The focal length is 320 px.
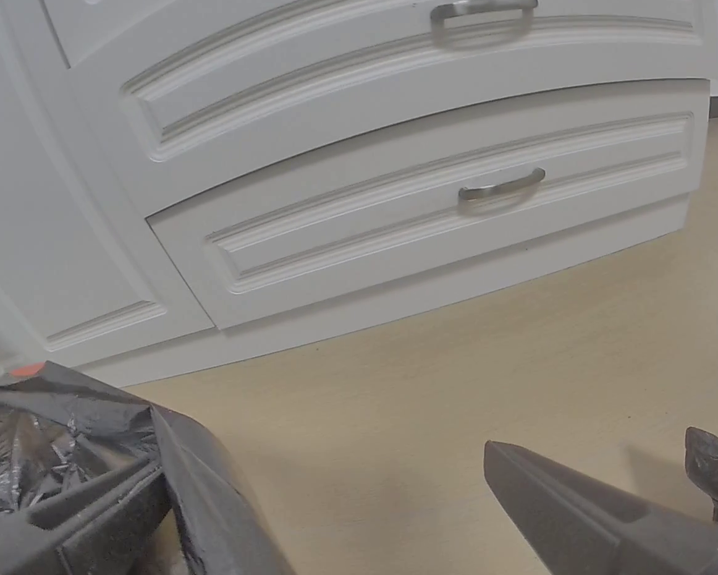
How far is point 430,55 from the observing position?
25.6 centimetres

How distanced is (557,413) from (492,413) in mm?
68

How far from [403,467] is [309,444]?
113mm

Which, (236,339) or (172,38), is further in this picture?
(236,339)

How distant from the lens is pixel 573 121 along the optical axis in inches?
12.13

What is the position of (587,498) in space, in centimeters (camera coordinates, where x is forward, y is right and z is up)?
(5.4, 5.1, -4.6)

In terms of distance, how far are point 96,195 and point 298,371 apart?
34.4 cm

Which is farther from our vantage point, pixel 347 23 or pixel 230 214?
pixel 230 214

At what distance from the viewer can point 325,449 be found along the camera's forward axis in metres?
0.334

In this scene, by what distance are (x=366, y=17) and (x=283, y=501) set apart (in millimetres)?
474

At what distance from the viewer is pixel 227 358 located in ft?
1.540

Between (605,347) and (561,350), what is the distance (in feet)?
0.183

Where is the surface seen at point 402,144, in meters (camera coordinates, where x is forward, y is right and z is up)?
(0.310, 0.046, 0.145)

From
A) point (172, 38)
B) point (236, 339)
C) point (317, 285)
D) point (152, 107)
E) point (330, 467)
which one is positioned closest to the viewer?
point (172, 38)

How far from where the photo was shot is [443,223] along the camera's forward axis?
0.373m

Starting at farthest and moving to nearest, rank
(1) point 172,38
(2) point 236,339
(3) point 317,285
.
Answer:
(2) point 236,339
(3) point 317,285
(1) point 172,38

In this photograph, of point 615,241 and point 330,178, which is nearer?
point 330,178

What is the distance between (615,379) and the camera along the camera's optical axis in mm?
297

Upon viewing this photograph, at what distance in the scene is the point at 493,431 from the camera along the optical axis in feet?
0.986

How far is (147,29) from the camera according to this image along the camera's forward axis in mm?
204

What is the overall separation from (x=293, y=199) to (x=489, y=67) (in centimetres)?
24.0

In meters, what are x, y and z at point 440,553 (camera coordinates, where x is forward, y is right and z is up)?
(0.224, 0.075, -0.227)

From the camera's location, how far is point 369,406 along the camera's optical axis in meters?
0.365
